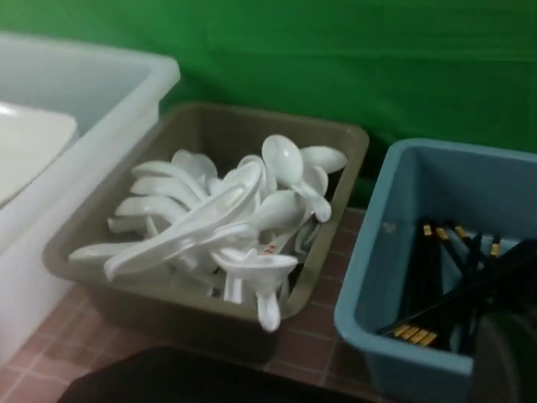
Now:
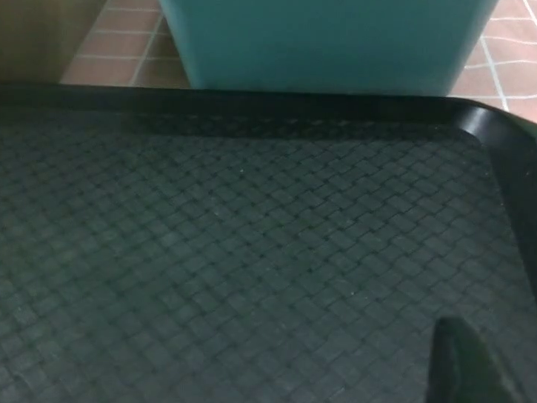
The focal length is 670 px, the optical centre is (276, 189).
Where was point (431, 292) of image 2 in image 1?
out of view
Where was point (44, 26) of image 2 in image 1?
[271, 333]
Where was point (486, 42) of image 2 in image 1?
out of view
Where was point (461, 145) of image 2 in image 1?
out of view
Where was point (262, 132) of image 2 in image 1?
out of view
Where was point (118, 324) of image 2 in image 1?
out of view
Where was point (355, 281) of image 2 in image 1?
out of view
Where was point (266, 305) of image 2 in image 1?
out of view
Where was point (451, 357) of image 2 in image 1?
on the gripper
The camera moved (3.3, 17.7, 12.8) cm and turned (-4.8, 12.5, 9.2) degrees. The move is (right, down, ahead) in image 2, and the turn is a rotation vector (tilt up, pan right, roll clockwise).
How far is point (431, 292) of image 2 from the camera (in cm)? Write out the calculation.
Match in image 1: out of view, so can't triangulate
Estimated depth ≈ 29.9 cm
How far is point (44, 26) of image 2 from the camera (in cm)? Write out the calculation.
Match in image 1: (271, 333)
Lens distortion: small
With the camera's turn undone = (271, 333) rotated by (4.8, -12.5, -9.2) degrees = (143, 288)
Shift in y = 288 − 26 = 262 px
Pixels from centre = 288 − 189 = 99 px
Depth = (focal length × move down − pixels from centre × move ahead) / shift = (670 × 17.7 − 99 × 12.8) / 262 = (11859 − 1267.2) / 262 = 10591.8 / 262 = 40.4 cm
